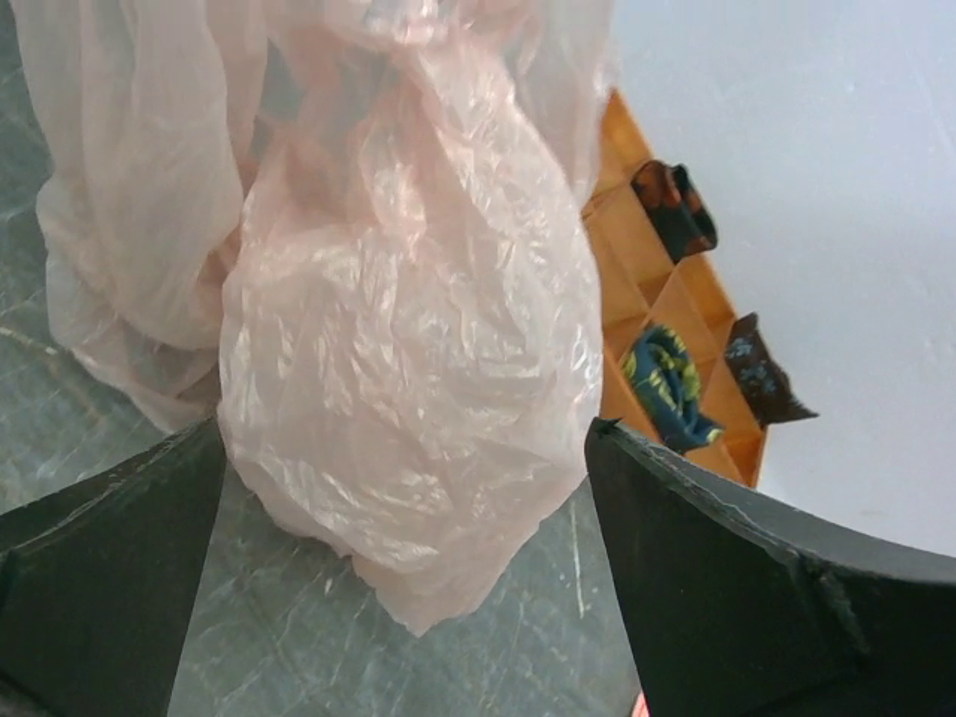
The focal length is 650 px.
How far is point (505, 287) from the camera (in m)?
0.146
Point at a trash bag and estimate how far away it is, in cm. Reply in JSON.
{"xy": [411, 335], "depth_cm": 14.5}
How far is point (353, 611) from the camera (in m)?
0.275
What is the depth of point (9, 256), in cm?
22.3
